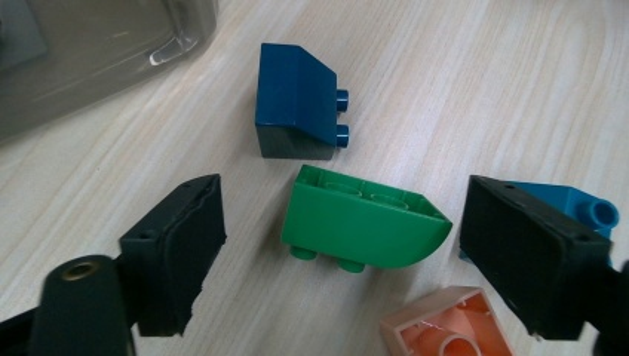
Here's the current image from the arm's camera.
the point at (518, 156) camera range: 5.6 in
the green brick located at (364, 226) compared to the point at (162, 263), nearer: The point at (162, 263)
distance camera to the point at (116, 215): 4.9 in
